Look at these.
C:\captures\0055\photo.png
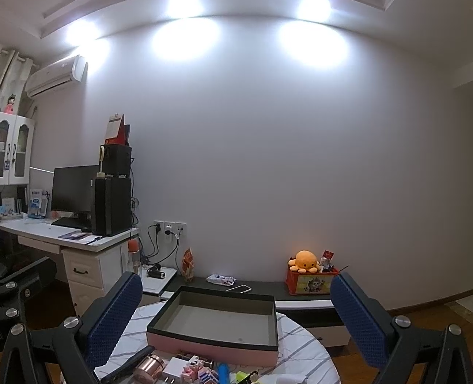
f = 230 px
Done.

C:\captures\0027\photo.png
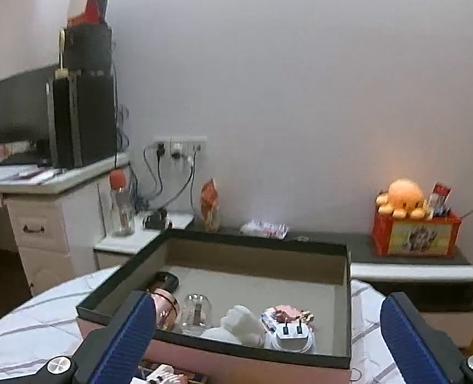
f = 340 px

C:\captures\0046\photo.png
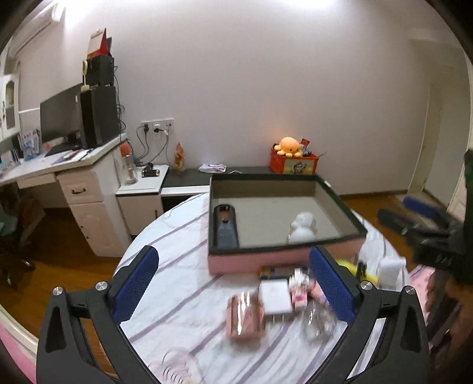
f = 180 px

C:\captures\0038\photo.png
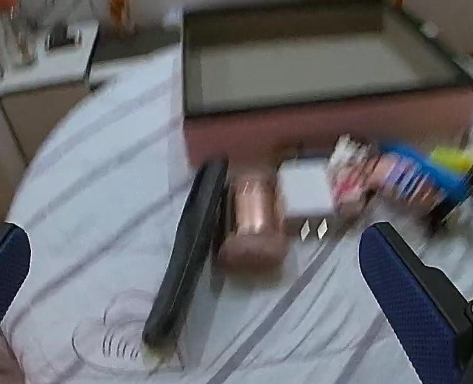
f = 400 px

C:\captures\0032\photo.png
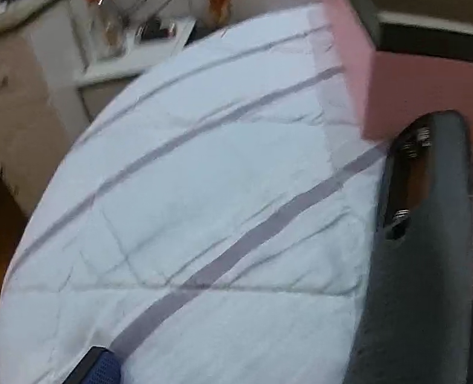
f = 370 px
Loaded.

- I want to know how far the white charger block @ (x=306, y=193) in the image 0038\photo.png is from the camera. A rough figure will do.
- 11 in, roughly.
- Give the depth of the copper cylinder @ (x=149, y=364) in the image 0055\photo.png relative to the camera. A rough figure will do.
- Roughly 12 in from the viewpoint.
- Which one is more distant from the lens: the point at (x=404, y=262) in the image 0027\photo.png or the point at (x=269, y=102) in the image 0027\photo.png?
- The more distant is the point at (x=269, y=102) in the image 0027\photo.png.
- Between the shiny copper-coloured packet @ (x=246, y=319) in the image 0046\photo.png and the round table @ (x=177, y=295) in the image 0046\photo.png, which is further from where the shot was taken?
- It would be the round table.
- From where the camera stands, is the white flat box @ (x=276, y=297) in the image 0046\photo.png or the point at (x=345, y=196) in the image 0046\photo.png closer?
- That's the white flat box @ (x=276, y=297) in the image 0046\photo.png.
